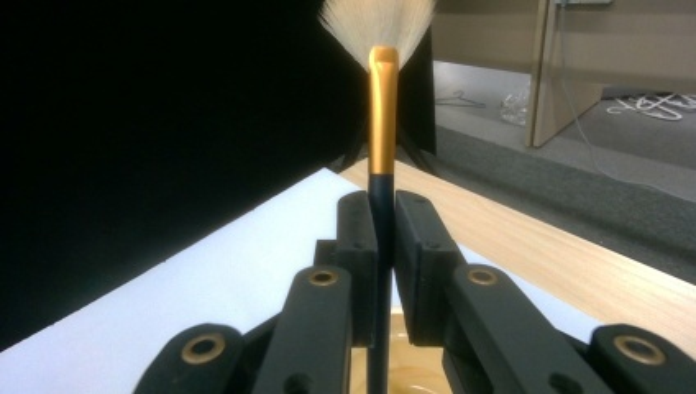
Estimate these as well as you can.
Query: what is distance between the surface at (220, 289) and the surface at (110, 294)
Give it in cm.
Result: 13.7 cm
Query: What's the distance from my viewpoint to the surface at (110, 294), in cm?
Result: 40.3 cm
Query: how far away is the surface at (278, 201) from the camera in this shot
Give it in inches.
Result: 19.3 in
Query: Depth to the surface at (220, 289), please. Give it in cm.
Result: 37.9 cm
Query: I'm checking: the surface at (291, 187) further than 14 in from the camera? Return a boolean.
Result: true
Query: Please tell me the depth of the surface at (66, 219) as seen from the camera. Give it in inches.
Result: 15.0 in
